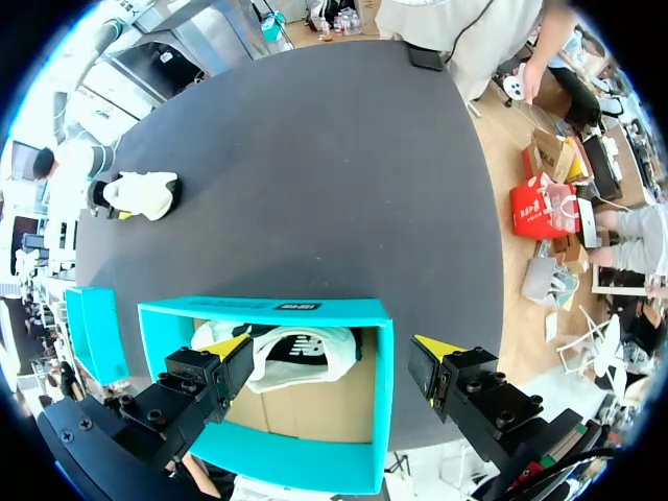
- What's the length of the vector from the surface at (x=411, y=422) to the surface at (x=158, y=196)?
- 68.5 centimetres
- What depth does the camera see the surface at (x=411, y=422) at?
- 30.6 centimetres
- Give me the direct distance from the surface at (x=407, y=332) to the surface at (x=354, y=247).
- 16.1 centimetres
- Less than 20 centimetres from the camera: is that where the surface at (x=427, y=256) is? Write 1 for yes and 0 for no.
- 0
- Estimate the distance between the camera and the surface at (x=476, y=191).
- 32.1 centimetres
